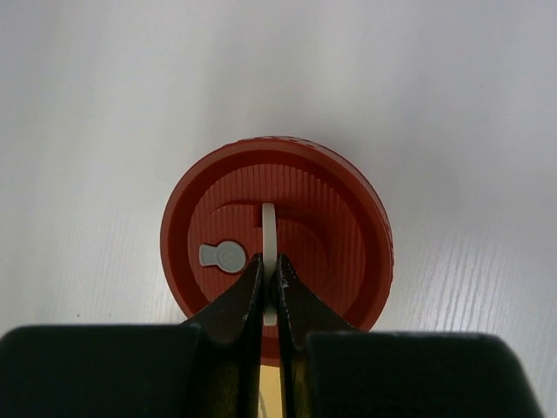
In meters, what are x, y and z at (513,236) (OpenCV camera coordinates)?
(0.147, 0.015, 0.210)

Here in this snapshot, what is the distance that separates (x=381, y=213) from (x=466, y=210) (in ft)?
0.330

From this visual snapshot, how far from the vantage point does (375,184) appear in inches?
9.00

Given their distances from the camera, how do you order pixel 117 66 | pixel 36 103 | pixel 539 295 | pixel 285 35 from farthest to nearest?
pixel 36 103 > pixel 117 66 > pixel 285 35 > pixel 539 295

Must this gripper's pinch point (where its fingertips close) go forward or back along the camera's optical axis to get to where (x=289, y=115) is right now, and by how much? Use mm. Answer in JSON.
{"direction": "forward", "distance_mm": 92}

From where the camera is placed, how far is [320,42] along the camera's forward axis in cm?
23.3

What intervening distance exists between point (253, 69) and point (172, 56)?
0.068 meters

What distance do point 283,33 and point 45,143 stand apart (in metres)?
0.225

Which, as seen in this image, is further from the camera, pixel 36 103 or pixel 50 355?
pixel 36 103

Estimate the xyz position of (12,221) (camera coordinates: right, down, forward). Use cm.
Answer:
(-24.3, 0.9, 30.8)

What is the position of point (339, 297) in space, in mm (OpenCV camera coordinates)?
(28, 39, 157)

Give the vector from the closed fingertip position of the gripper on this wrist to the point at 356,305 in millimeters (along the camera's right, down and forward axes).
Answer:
(39, 23, 7)

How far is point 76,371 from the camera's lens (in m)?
0.031

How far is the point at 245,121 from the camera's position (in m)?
0.249

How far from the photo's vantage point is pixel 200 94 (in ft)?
0.843

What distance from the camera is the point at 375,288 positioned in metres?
0.151

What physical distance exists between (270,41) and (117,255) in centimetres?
20.7

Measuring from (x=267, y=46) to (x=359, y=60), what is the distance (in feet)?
0.217

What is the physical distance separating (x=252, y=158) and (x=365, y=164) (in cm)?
10.3

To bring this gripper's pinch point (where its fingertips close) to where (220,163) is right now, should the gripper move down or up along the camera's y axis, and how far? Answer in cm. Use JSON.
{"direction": "up", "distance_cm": 4.2}

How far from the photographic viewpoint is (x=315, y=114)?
236mm

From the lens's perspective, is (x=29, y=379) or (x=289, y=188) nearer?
(x=29, y=379)

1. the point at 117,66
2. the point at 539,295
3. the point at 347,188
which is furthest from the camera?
the point at 117,66

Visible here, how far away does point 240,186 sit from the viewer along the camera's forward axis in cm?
15.8

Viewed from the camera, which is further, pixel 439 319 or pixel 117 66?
pixel 117 66

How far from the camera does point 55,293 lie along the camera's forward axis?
301 mm

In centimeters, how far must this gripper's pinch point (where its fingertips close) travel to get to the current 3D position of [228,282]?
3.1
